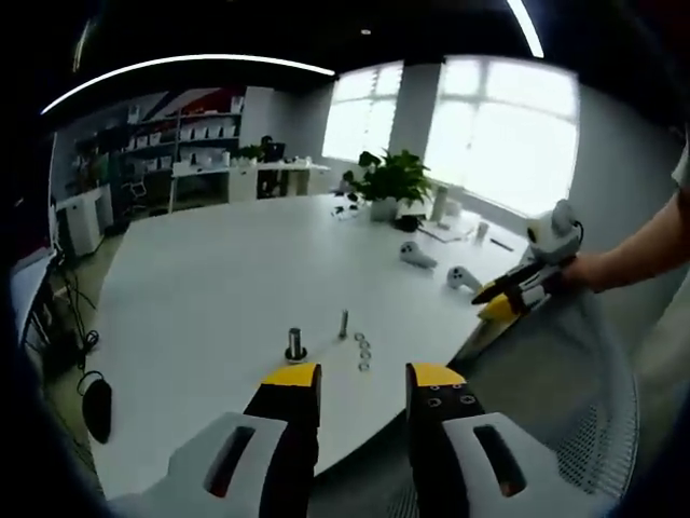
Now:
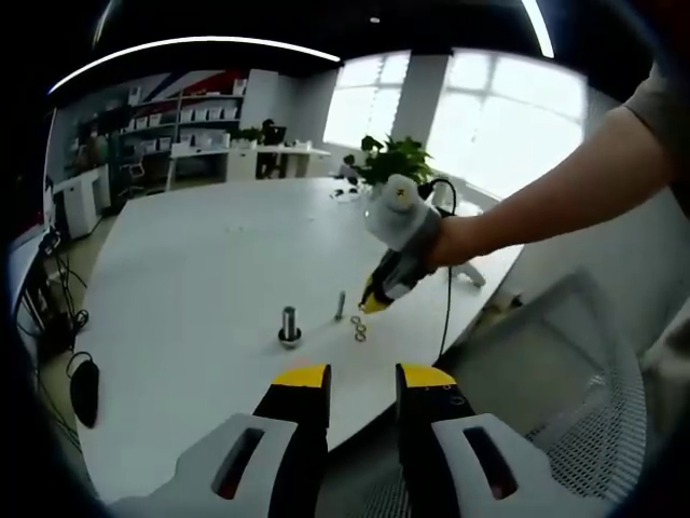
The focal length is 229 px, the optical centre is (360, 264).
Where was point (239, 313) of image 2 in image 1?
[247, 334]
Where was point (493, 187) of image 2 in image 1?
[490, 193]
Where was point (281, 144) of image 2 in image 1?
[281, 160]
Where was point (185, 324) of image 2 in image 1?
[195, 345]
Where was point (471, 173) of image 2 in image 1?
[468, 178]
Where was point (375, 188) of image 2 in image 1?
[375, 203]
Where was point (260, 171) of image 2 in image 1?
[261, 188]
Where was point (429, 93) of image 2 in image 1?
[424, 102]
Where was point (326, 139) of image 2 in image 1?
[325, 154]
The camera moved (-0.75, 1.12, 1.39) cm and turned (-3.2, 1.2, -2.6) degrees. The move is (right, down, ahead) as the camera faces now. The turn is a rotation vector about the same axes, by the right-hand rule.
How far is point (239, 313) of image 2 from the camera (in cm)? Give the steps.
Match in image 1: (247, 334)
Lens distortion: too large to triangulate
Depth ≈ 34.7 cm
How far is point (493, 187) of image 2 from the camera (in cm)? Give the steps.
Match in image 1: (490, 193)
Lens distortion: too large to triangulate
Depth ≈ 221.6 cm
